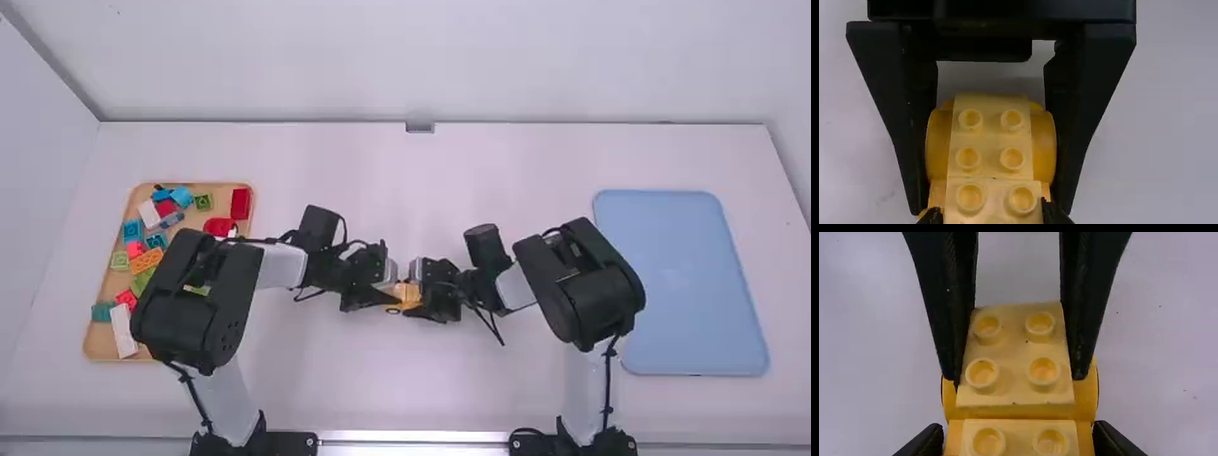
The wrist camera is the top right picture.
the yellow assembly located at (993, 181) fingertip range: 1.4 cm
